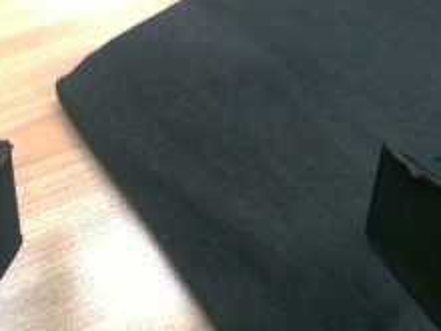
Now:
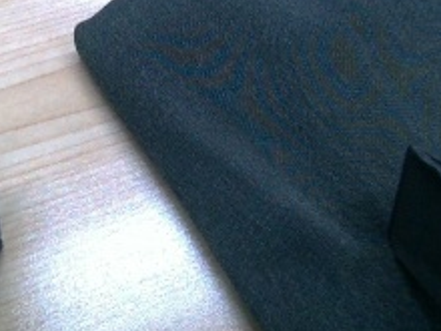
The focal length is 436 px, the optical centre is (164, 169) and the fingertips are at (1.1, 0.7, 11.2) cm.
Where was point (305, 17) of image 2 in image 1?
[246, 57]
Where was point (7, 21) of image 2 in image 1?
out of view
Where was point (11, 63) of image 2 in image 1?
[4, 112]
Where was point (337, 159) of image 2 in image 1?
[276, 175]
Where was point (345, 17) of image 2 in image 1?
[280, 56]
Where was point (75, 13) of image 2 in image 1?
[56, 65]
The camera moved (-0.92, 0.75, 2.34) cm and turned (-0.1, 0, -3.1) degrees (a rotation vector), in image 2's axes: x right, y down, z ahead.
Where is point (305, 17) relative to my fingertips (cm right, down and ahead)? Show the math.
Same point in image 1: (246, 57)
Lens distortion: small
Without the rotation = (246, 57) rotated by (0.1, 0, 3.1) degrees = (252, 61)
Parallax in x = 252 - 305 = -53 px
Pixels from centre = 252 - 164 = 88 px
Depth = (focal length * move right - pixels from centre * move ahead) / parallax = (436 * (-0.92) - 88 * 2.34) / (-53) = (-401.12 - 205.92) / (-53) = -607.04 / (-53) = 11.5 cm
Right of the camera = (x - centre x) * depth / focal length = (305 - 164) * 11.5 / 436 = 3.7 cm
Down from the camera = (y - centre y) * depth / focal length = (17 - 169) * 11.5 / 436 = -4.0 cm
Offset = (right, down, depth) - fingertips = (3.7, -4.0, 11.5) - (1.1, 0.7, 11.2) = (2.6, -4.7, 0.3) cm
Between the fingers? no
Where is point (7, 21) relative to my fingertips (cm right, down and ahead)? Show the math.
Same point in image 1: out of view, so can't triangulate
Depth ≈ 12.4 cm
Right of the camera = (x - centre x) * depth / focal length = (7 - 164) * 12.4 / 436 = -4.5 cm
Down from the camera = (y - centre y) * depth / focal length = (21 - 169) * 12.4 / 436 = -4.2 cm
Offset = (right, down, depth) - fingertips = (-4.5, -4.2, 12.4) - (1.1, 0.7, 11.2) = (-5.6, -4.9, 1.2) cm
Between the fingers? no
